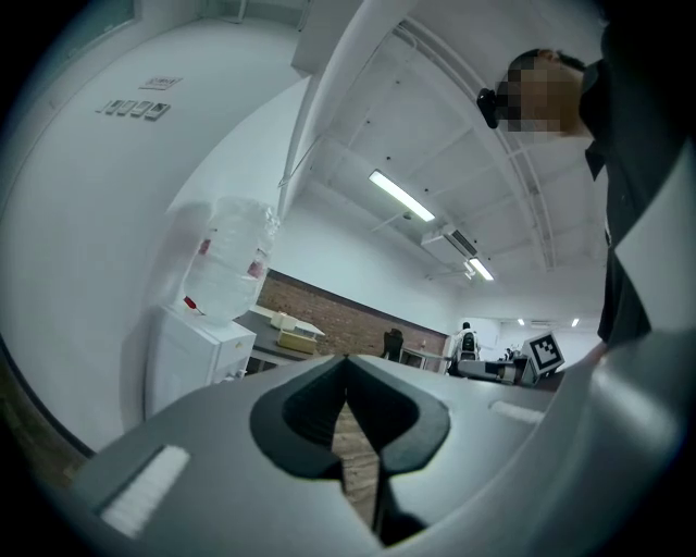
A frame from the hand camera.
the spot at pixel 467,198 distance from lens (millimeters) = 2271
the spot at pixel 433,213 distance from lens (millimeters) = 2275
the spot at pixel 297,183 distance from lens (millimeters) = 2164
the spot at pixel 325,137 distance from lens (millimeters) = 1759
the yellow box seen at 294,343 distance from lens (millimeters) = 927
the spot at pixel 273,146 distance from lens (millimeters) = 812
